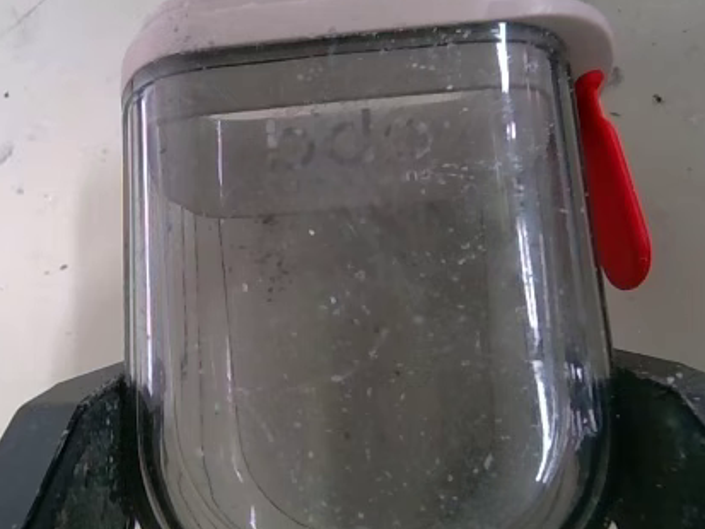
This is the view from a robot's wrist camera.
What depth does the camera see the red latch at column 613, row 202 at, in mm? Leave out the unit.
96
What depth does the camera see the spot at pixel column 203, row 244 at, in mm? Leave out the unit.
89
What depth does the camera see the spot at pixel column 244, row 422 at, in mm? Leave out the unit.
84
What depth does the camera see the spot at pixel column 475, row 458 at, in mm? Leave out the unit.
82
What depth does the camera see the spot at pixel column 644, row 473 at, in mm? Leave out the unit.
85
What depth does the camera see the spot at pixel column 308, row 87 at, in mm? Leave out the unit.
91
